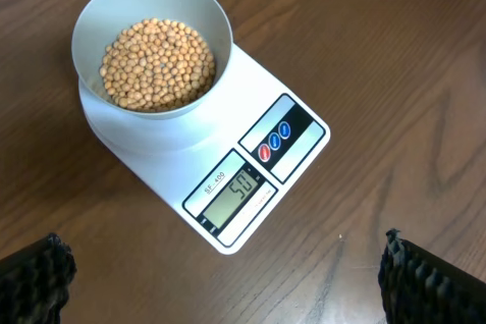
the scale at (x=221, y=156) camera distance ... 29.1 cm.
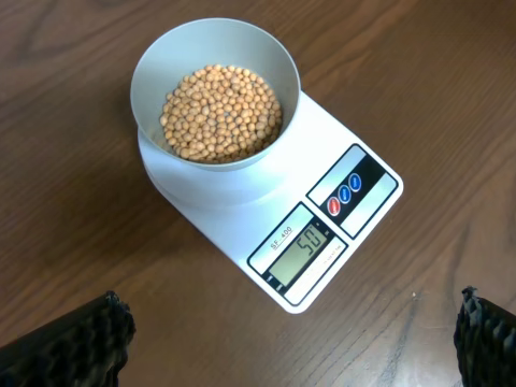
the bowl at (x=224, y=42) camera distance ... 28.1 cm.
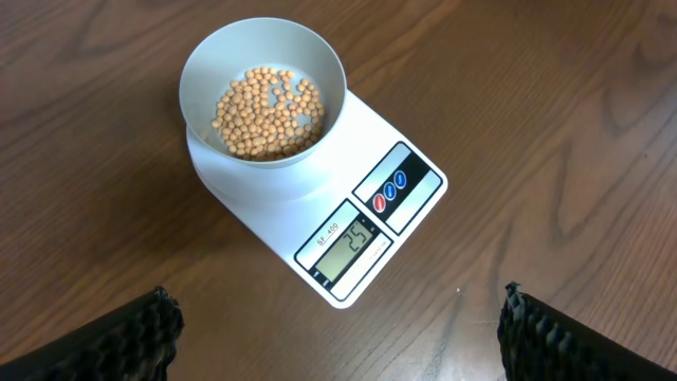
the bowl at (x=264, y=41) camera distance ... 28.0 cm.
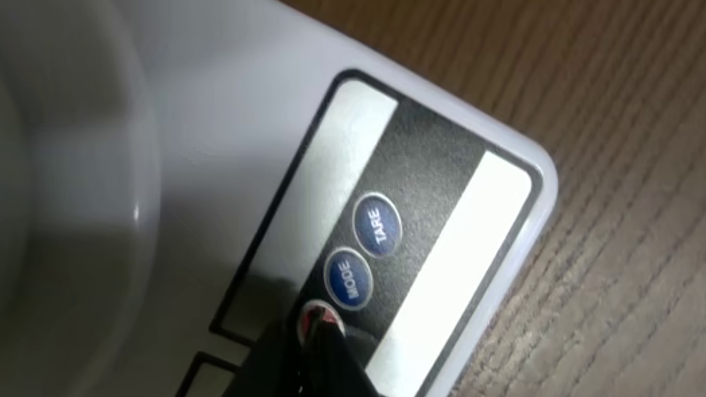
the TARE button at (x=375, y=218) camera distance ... 10.2 cm.
